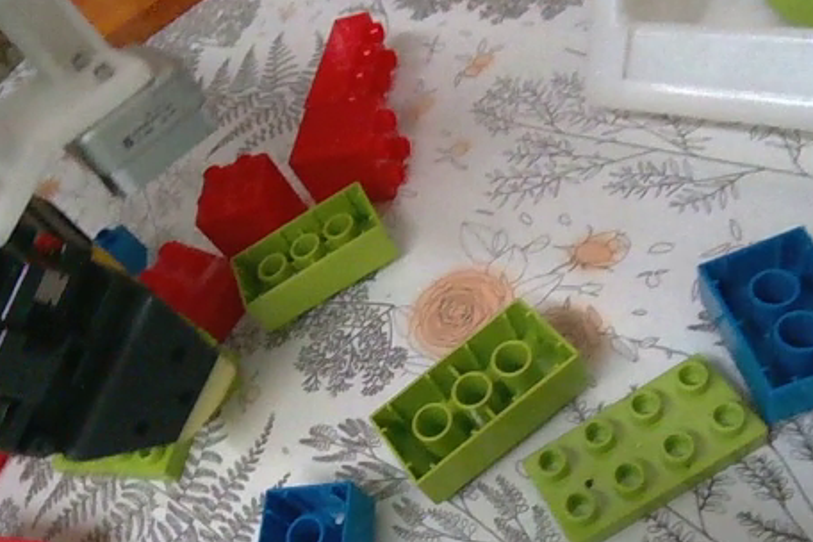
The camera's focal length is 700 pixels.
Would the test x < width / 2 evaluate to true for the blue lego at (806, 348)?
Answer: no
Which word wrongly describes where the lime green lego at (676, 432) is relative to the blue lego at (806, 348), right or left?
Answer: right
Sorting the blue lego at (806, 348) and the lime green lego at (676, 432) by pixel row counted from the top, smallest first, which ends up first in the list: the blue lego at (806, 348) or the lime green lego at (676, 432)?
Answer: the blue lego
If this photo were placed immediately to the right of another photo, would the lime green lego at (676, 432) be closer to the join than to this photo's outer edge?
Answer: no
